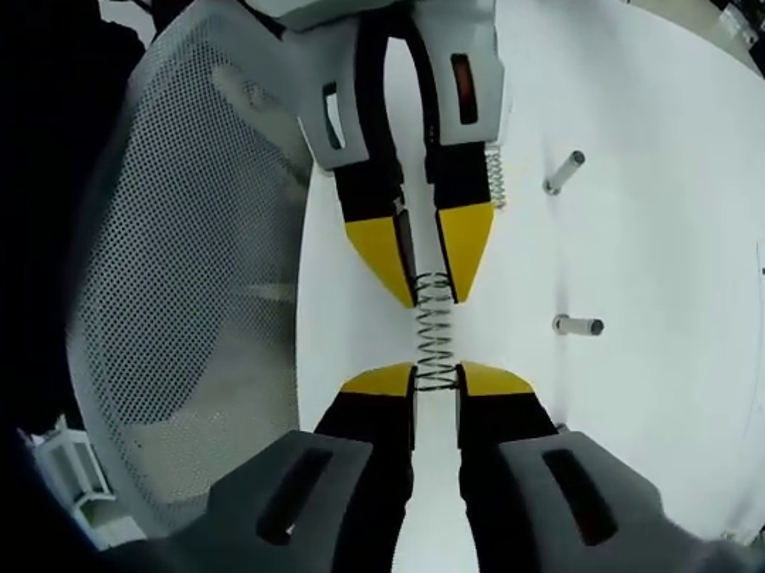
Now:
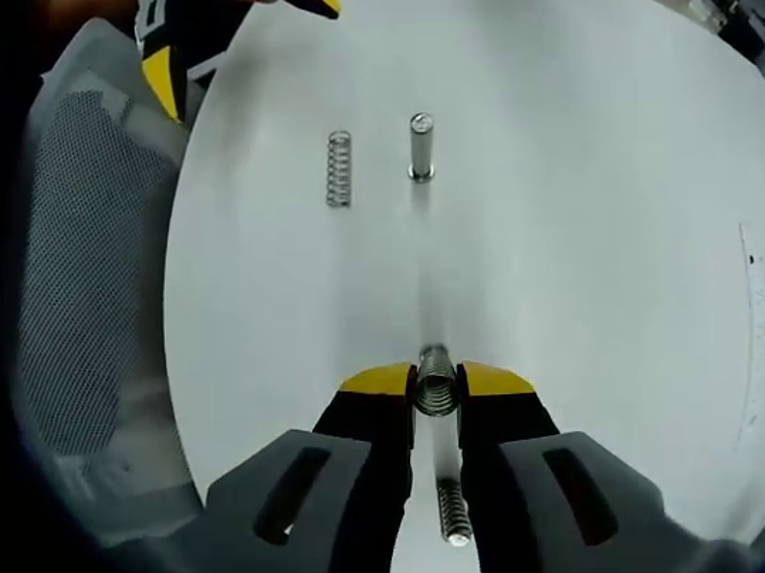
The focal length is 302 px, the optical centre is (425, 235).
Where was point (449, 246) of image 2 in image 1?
[570, 243]
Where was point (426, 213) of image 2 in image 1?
[555, 218]
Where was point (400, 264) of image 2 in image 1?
[539, 255]
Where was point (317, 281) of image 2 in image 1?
hidden
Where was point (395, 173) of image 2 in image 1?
[532, 186]
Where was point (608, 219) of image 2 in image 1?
[666, 232]
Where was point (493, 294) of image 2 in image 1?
[597, 280]
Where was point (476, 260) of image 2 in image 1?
[587, 255]
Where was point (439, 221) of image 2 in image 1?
[564, 225]
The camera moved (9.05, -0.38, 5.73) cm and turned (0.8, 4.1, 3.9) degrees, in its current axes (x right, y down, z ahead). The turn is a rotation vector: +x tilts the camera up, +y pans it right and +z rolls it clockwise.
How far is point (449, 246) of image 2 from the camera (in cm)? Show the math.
In image 1: (570, 243)
Lens distortion: too large to triangulate
Depth ≈ 18.3 cm
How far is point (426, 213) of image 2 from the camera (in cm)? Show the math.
In image 1: (555, 218)
Lens distortion: too large to triangulate
Depth ≈ 18.8 cm
